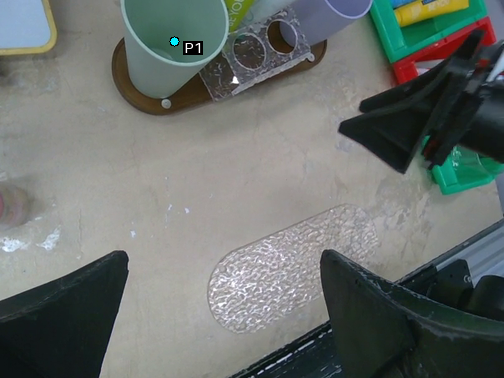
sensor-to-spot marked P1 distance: 0.353 metres
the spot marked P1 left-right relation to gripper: left
